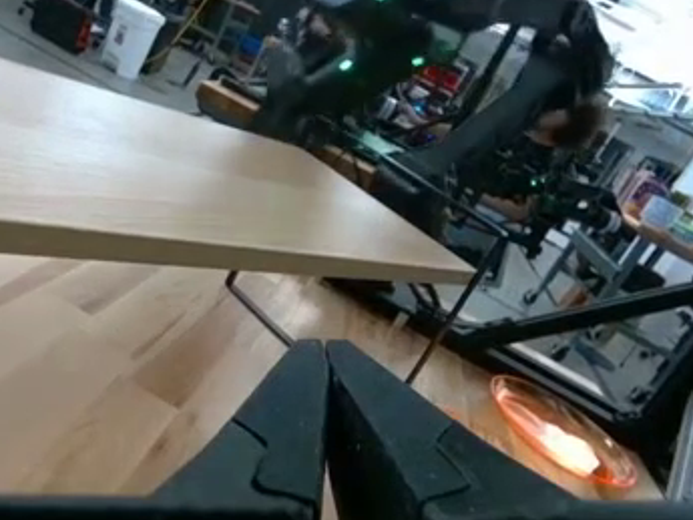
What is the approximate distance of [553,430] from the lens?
27.01 inches

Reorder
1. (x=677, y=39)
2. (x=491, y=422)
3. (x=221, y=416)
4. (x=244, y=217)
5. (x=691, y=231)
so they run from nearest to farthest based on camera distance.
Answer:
(x=244, y=217) < (x=221, y=416) < (x=491, y=422) < (x=691, y=231) < (x=677, y=39)

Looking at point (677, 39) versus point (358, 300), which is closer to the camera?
point (358, 300)

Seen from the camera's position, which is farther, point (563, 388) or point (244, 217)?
point (563, 388)

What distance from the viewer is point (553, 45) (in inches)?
29.72

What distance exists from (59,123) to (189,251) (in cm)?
10.5

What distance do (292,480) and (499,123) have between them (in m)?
0.746

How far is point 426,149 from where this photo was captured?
0.745 meters

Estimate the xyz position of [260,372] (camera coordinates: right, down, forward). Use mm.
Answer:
(-68, 87, 502)

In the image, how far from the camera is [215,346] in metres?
0.501

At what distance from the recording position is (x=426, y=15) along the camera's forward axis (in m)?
0.601

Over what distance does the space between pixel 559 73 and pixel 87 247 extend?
2.198ft

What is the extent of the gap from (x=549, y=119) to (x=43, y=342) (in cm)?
62.0

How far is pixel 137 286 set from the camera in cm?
52.1

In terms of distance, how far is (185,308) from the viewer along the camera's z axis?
0.530 meters

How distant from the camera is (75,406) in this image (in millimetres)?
356

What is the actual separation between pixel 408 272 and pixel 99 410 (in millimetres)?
202

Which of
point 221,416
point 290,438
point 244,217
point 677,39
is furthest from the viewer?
point 677,39

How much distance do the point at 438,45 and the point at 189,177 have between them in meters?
0.374

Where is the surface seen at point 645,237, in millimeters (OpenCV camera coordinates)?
(1619, -121, 3754)

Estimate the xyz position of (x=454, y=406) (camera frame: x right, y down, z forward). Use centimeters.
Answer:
(10.0, 13.9, 63.1)

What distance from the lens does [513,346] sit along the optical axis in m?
0.793

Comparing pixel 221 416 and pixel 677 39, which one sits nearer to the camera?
pixel 221 416
